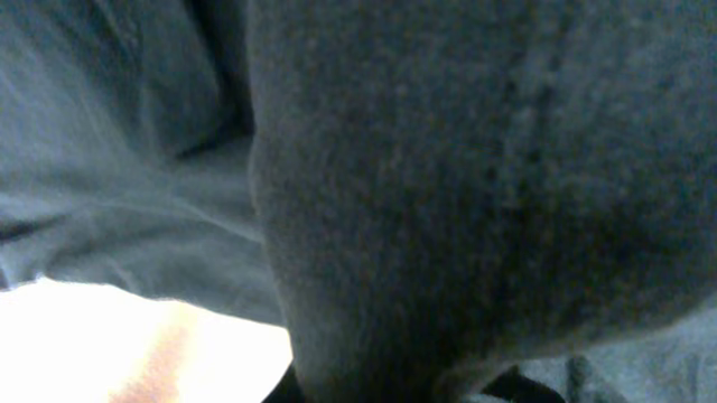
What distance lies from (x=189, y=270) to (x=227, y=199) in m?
0.070

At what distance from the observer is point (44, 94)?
0.160 metres

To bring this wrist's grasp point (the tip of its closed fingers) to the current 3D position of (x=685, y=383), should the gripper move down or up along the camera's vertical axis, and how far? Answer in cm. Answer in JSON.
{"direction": "down", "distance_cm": 4.0}

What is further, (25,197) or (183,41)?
(25,197)

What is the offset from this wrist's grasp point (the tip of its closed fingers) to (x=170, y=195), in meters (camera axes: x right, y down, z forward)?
(-0.092, -0.037, 0.087)

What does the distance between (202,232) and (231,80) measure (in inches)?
3.68

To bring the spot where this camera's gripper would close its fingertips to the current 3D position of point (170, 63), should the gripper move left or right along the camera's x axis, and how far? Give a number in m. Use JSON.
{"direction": "left", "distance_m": 0.074}

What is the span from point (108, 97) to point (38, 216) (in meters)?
0.137

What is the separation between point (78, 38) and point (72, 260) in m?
0.153

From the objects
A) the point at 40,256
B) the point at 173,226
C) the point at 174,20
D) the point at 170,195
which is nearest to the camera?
the point at 174,20

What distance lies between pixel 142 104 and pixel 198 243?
86 mm

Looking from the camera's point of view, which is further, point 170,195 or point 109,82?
point 170,195

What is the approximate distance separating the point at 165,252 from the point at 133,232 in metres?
0.022

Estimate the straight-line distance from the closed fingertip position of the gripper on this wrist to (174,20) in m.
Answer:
0.131

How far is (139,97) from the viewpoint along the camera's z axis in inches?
5.97

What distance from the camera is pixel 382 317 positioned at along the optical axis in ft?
0.242

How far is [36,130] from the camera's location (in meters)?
0.175

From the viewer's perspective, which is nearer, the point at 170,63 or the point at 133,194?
the point at 170,63

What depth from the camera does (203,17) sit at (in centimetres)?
13.8

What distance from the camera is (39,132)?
0.175 metres

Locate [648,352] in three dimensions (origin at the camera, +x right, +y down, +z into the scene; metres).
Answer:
(0.121, 0.063, 0.148)

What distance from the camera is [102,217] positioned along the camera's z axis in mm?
216

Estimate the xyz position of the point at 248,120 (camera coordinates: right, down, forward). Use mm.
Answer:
(-46, -34, 155)

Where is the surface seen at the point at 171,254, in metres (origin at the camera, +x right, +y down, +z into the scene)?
(-0.109, 0.033, 0.215)

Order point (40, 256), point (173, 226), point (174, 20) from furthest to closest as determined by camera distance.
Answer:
point (40, 256) → point (173, 226) → point (174, 20)

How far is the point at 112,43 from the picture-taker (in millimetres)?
144

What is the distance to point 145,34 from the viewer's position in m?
0.141
